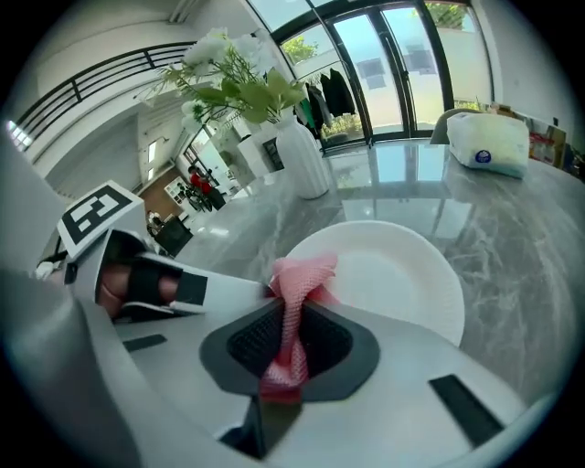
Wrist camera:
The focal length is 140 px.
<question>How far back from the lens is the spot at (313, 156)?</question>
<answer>178 millimeters</answer>
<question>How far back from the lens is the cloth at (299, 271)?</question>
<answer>106 millimeters</answer>
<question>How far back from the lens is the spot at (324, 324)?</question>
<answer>72 millimeters</answer>
